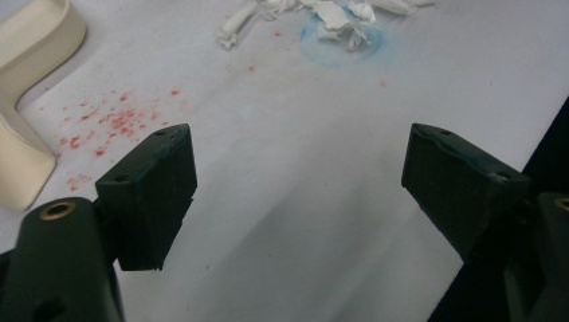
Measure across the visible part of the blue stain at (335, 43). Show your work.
True span ≈ 4.6 cm
Edge pixels: (300, 37), (381, 52)
Span in the image = √((381 − 300)² + (52 − 37)²) = 82 px
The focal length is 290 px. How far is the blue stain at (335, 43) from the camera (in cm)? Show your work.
Distance from the camera = focal length × true span ÷ span in the image = 290 × 4.6 ÷ 82 = 16.3 cm
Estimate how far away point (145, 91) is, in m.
0.17
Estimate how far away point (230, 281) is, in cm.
11.2
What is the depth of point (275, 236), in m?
0.12
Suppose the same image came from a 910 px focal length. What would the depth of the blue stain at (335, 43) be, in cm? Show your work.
Distance from the camera = focal length × true span ÷ span in the image = 910 × 4.6 ÷ 82 = 51.0 cm
